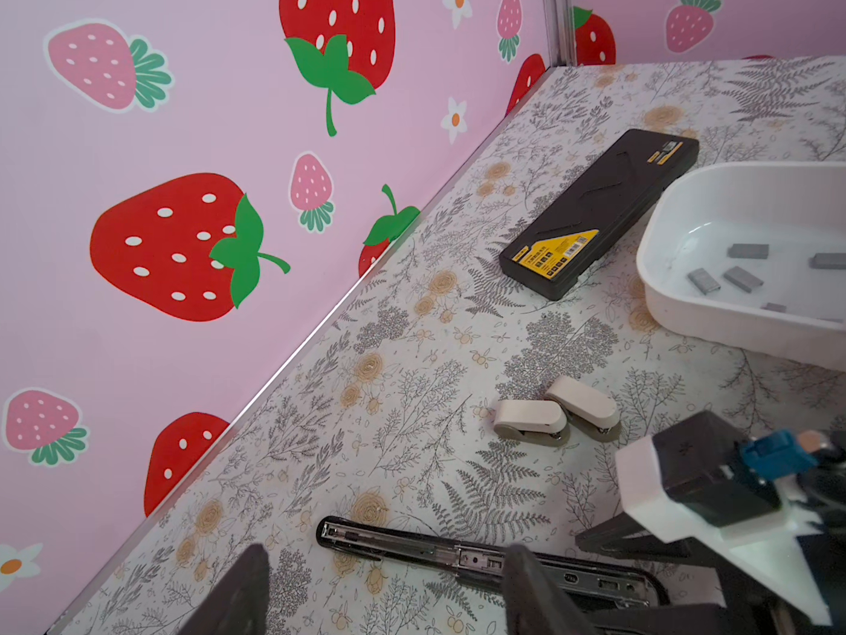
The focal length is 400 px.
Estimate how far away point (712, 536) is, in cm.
16.5
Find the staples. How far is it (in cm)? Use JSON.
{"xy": [835, 259], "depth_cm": 35.7}
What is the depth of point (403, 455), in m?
0.44
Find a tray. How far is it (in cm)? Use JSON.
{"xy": [658, 253], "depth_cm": 40.4}
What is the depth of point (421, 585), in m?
0.36
